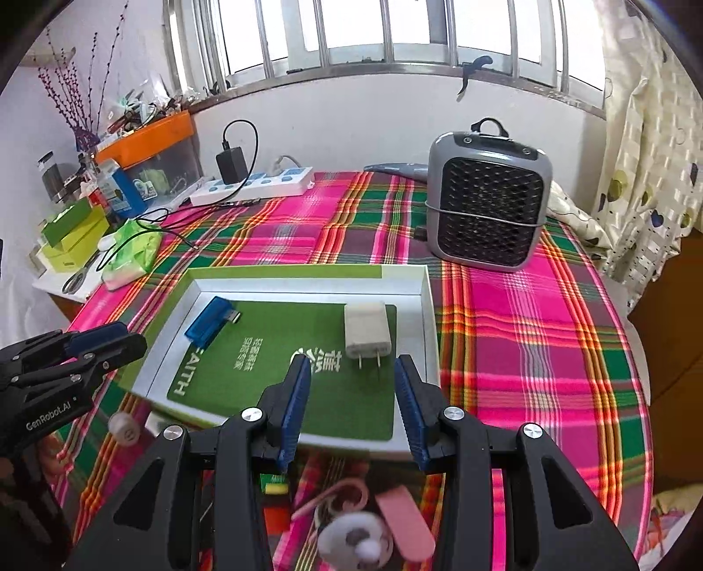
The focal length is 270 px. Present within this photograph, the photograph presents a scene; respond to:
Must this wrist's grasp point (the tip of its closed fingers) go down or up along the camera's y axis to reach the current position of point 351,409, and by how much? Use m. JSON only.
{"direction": "down", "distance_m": 0.041}

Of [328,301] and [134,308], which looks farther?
[134,308]

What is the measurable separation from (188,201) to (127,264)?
0.925 feet

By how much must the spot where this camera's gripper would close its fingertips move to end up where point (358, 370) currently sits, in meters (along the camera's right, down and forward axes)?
(0.005, 0.019, 0.064)

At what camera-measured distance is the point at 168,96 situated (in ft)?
1.397

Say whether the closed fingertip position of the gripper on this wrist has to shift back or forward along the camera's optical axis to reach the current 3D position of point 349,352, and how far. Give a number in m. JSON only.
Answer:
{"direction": "forward", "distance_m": 0.064}

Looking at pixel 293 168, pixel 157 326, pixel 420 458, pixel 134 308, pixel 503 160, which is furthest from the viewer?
pixel 293 168

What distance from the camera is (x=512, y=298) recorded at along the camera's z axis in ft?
0.745

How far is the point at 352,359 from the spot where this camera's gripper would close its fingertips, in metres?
0.072

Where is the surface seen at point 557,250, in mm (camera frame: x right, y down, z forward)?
(271, -59, 274)

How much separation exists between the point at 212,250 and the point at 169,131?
0.429 m

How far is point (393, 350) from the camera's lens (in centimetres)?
20.2

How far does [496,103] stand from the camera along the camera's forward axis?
0.405 m

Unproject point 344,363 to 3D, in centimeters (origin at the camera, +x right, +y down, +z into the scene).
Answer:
(-0.4, 5.1, 19.8)

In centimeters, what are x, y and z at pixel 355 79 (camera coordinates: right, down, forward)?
(1.2, -45.8, 44.1)

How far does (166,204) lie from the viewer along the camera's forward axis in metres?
0.534

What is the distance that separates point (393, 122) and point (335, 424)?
577 mm

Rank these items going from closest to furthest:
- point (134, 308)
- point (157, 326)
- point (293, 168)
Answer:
point (157, 326) < point (134, 308) < point (293, 168)

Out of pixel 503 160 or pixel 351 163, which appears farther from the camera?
pixel 351 163

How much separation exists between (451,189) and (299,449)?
0.764ft

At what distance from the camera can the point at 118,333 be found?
0.150 meters

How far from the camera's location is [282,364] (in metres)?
0.202

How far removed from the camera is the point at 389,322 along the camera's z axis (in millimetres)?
221

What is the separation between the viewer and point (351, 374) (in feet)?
0.626

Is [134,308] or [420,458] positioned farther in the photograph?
[134,308]

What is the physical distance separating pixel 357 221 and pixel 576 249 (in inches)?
12.34

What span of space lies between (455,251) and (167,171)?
0.672 meters
